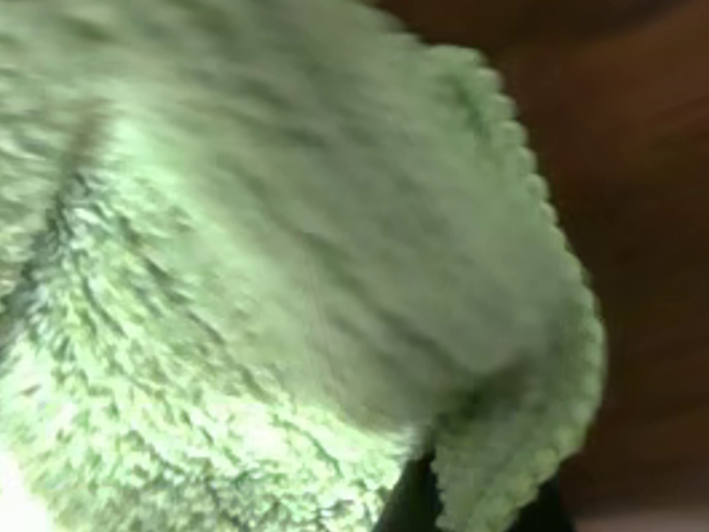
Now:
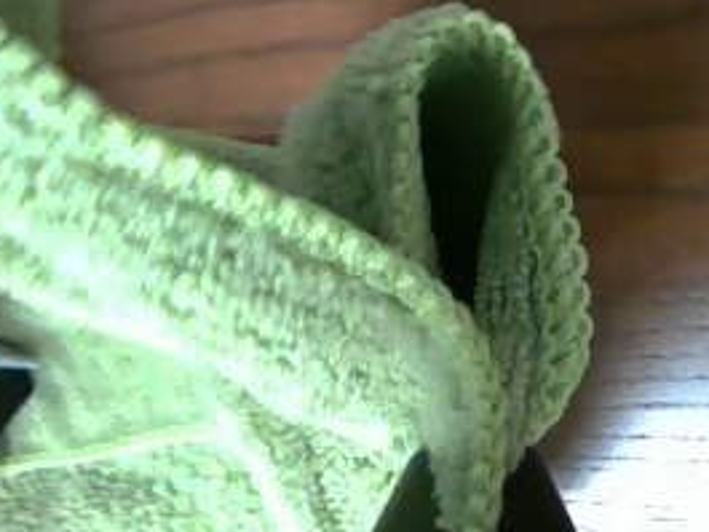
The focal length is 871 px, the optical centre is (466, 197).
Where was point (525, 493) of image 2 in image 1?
on the gripper
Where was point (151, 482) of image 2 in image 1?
out of view
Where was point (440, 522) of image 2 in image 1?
on the gripper
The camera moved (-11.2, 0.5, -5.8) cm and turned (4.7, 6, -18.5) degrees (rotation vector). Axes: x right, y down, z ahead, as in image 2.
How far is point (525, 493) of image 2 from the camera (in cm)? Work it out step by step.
In image 1: it moves with the camera, so can't triangulate
Depth by eye ~ 8.3 cm
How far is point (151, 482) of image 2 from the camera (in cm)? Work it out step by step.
In image 1: out of view, so can't triangulate
Depth by eye ~ 21.6 cm
